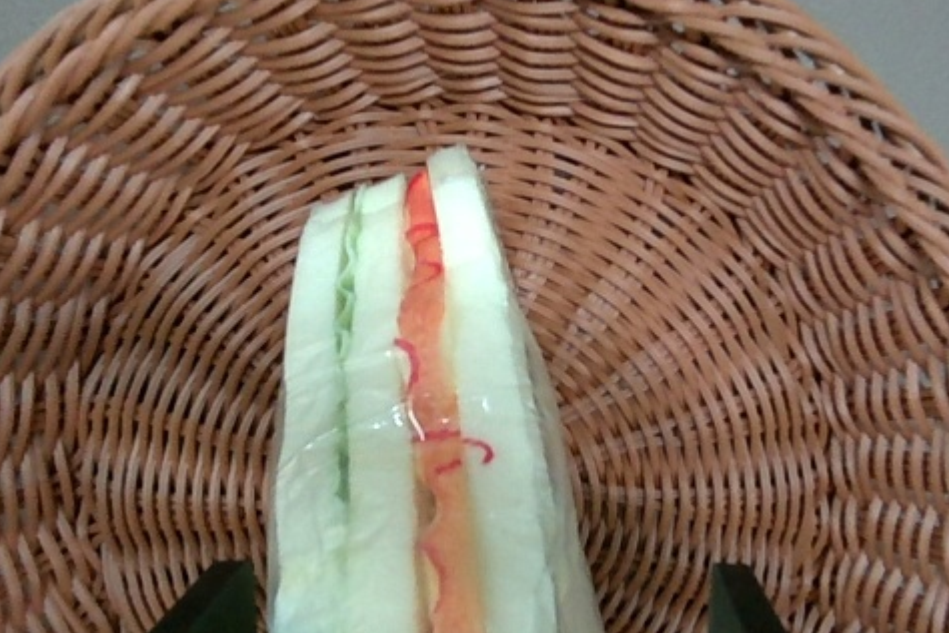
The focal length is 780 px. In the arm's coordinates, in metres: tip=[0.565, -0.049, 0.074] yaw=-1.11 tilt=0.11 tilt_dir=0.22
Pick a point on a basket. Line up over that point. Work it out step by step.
Basket: at (779, 239)
Spot straight below the gripper: (488, 577)
Offset right in the image ≈ 0.079 m
Offset up in the image ≈ 0.073 m
Image right, in the arm's axes = (cos(yaw), sin(yaw)) = (cos(-1.11), sin(-1.11)) = (0.445, -0.896)
Image up, in the arm's axes = (-sin(yaw), cos(yaw)) = (0.896, 0.445)
Move = offset right · image right + offset up · image up = 0.079 · (0.445, -0.896) + 0.073 · (0.896, 0.445) = (0.101, -0.038) m
New position = tip + move = (0.565, -0.049) + (0.101, -0.038) = (0.666, -0.087) m
Length of the move = √(0.101² + (-0.038)²) = 0.108 m
Lined up already (within 0.02 m)? 0.108 ≥ 0.02, so no
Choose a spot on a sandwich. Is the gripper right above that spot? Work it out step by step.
Sandwich: at (425, 499)
Spot straight below the gripper: (488, 577)
Offset right in the image ≈ -0.009 m
Offset up in the image ≈ 0.025 m
Image right, in the arm's axes = (cos(yaw), sin(yaw)) = (cos(-1.11), sin(-1.11)) = (0.445, -0.896)
Image up, in the arm's axes = (-sin(yaw), cos(yaw)) = (0.896, 0.445)
Move = offset right · image right + offset up · image up = -0.009 · (0.445, -0.896) + 0.025 · (0.896, 0.445) = (0.018, 0.019) m
New position = tip + move = (0.565, -0.049) + (0.018, 0.019) = (0.583, -0.030) m
Length of the move = √(0.018² + 0.019²) = 0.026 m
Lined up (within 0.02 m)? 0.026 ≥ 0.02, so no
